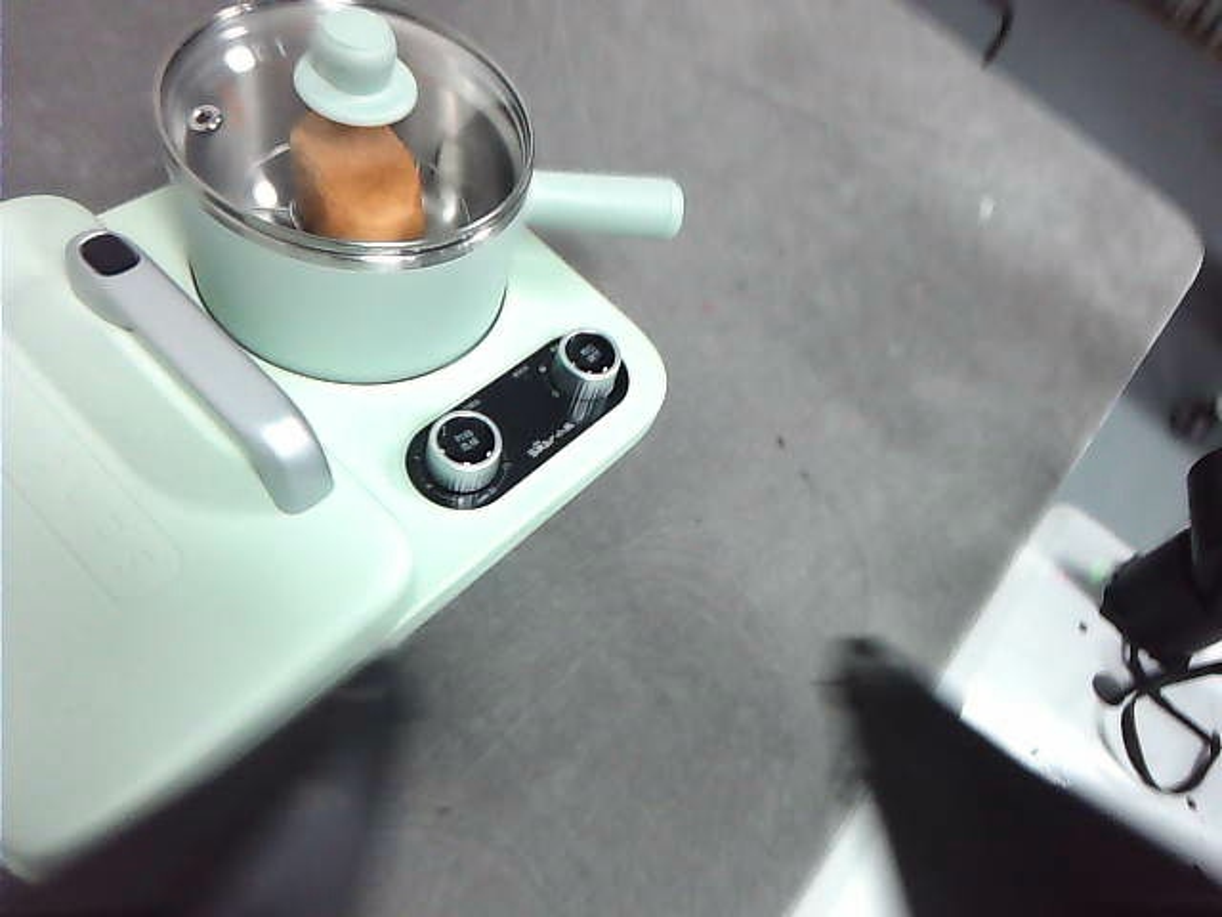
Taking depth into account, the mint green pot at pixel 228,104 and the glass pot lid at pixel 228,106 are 0.001 meters apart.
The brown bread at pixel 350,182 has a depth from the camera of 0.370 meters.
